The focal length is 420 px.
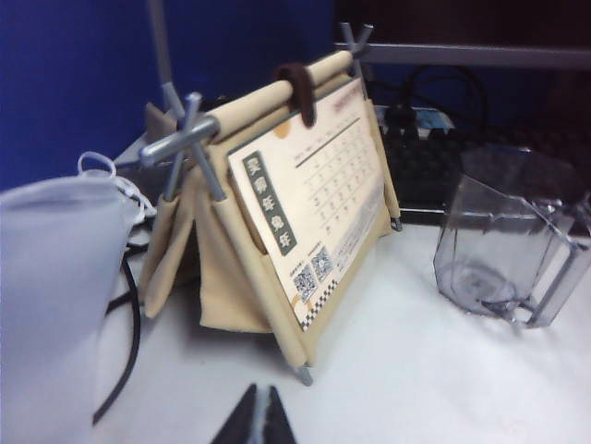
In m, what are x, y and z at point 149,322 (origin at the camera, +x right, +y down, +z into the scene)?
(-0.106, 0.068, 0.291)

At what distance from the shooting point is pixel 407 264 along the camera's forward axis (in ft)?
1.151

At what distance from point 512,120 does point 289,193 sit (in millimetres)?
423

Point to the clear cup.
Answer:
(513, 240)

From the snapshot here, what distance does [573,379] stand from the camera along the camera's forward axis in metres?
0.262

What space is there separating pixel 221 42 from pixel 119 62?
0.467 feet

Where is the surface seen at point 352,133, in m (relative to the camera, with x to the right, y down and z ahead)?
(0.038, -0.069, 0.322)

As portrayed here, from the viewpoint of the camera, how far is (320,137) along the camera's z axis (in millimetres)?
286

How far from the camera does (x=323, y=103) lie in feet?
0.954

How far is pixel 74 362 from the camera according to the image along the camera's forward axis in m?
0.226

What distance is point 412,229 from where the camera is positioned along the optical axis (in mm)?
392

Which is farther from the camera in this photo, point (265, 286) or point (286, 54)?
point (286, 54)

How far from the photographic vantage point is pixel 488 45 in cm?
37.8

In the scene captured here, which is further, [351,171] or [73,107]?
[73,107]

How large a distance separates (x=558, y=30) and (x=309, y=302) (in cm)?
33.4

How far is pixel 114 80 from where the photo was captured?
471 millimetres

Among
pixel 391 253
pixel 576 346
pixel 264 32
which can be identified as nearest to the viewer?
pixel 576 346

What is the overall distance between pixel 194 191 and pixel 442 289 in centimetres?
20.4
